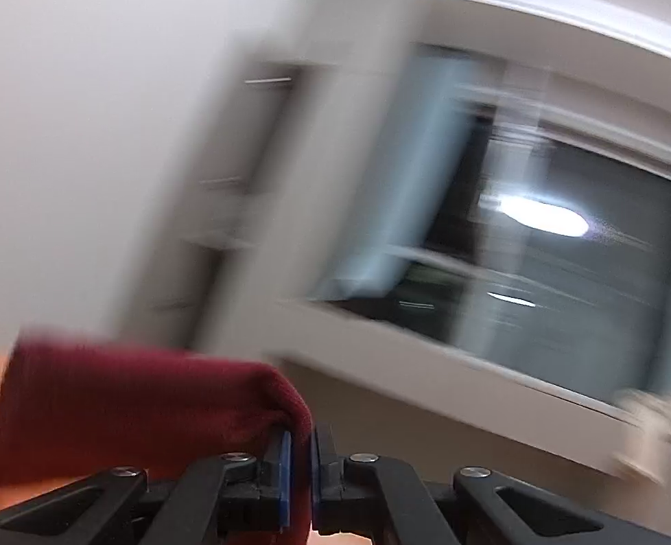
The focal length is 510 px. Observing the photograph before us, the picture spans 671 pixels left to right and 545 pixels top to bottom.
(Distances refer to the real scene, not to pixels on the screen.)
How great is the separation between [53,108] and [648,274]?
2790 millimetres

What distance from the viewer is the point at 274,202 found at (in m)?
2.090

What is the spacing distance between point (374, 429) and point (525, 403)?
2.582 ft

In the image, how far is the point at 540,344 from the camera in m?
2.472

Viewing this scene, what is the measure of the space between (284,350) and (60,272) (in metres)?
0.861

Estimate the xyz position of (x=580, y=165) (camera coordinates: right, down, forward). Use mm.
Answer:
(1354, -608, 2607)

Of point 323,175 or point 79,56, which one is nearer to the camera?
point 79,56

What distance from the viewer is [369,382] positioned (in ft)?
6.014

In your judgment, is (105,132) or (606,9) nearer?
(105,132)

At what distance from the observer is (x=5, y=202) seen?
1.259 m

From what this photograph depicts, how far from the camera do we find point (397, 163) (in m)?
2.455

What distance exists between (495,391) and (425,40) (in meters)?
1.777

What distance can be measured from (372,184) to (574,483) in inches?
63.84

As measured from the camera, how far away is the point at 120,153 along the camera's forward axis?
1624 mm

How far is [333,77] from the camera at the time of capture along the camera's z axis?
2203 millimetres

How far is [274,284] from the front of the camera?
1.997 m

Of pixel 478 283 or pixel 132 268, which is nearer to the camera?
pixel 132 268

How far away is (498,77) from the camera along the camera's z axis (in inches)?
101.44

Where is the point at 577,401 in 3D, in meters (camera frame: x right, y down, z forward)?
(0.864, 0.437, 1.662)

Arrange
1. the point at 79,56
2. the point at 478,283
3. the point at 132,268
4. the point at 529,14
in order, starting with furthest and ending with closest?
the point at 478,283, the point at 529,14, the point at 132,268, the point at 79,56

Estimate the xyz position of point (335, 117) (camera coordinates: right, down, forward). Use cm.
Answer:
(0.4, -65.7, 214.2)

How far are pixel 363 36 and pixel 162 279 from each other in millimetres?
1415

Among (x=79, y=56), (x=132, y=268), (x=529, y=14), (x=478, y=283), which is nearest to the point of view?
(x=79, y=56)
